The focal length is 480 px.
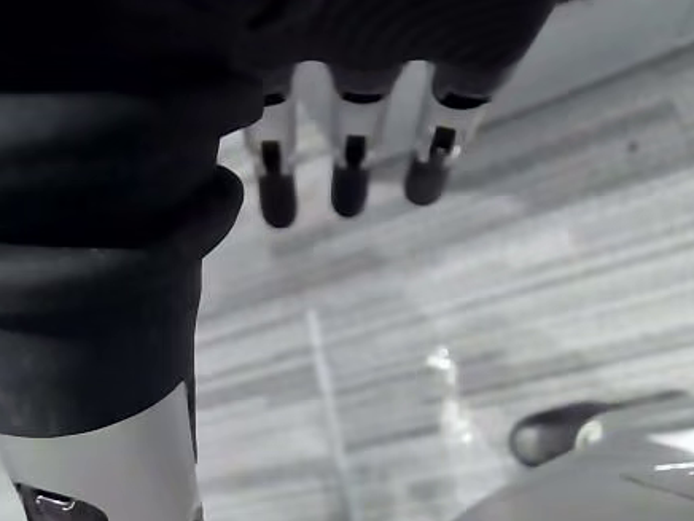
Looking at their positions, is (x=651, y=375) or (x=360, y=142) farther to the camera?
(x=651, y=375)

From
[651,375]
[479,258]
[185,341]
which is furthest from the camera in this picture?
[479,258]

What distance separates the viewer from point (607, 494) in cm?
18.3

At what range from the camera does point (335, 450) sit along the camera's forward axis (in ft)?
2.012

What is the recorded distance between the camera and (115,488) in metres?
0.063

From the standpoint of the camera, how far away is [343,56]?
7.3 centimetres

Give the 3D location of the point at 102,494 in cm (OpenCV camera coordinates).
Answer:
(-3.2, 3.1, 6.2)

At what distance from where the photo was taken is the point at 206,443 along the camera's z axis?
2.246 feet

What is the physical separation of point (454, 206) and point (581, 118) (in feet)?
0.589

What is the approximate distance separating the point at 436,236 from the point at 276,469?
37.9 centimetres

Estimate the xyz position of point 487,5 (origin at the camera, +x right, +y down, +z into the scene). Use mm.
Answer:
(19, -33, 65)

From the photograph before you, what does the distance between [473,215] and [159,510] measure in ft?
1.900

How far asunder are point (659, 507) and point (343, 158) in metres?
0.205

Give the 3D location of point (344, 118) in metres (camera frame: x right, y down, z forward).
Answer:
(-0.001, -0.042, 0.146)

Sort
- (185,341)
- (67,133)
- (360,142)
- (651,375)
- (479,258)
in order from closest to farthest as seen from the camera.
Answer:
1. (67,133)
2. (185,341)
3. (360,142)
4. (651,375)
5. (479,258)

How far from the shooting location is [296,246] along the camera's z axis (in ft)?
2.289

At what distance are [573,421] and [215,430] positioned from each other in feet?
1.556

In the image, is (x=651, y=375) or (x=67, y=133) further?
(x=651, y=375)

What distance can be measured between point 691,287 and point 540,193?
0.189 meters

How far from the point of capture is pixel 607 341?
52.5cm

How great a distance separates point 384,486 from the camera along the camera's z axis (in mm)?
581

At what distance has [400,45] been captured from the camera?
7.1cm
